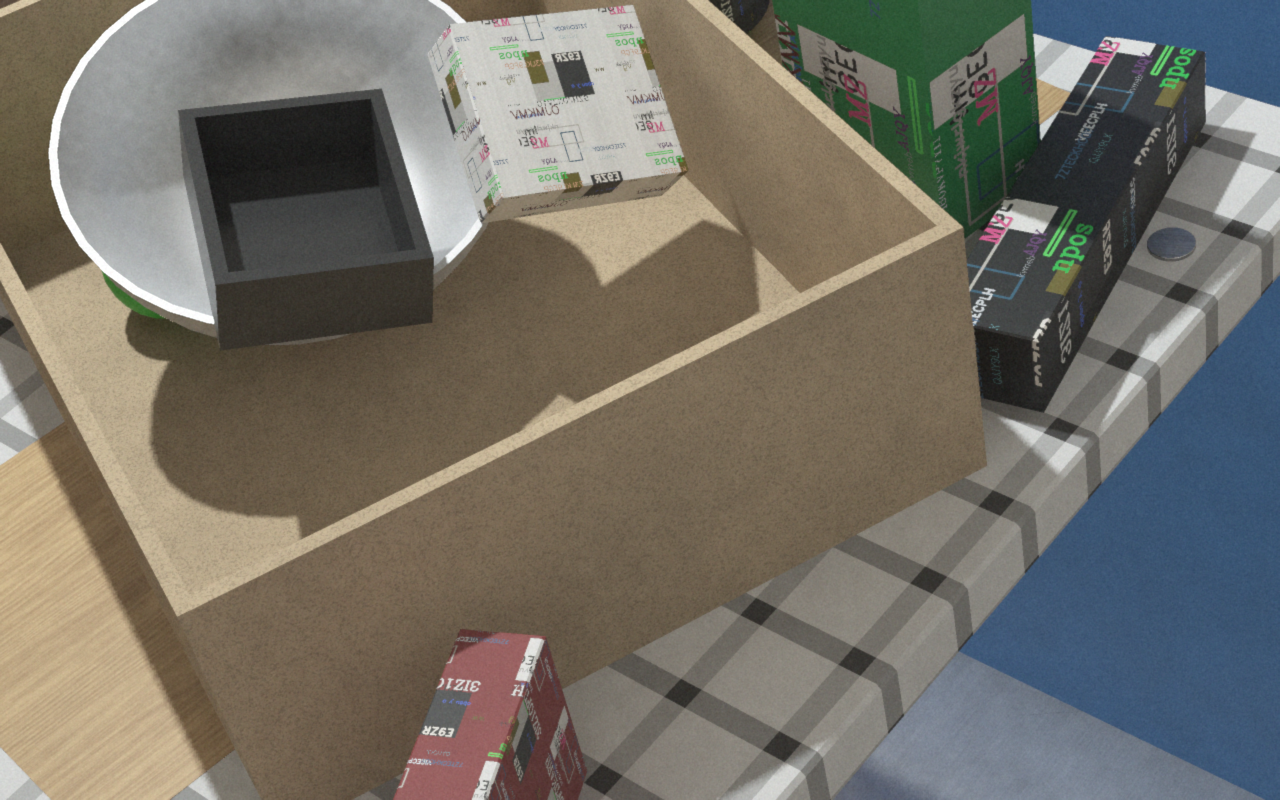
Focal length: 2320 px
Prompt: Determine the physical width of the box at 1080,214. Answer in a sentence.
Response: It's about 0.058 meters across.

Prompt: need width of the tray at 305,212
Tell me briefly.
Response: 0.085 meters or so.

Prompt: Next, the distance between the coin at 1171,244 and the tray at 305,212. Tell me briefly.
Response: Around 0.357 meters.

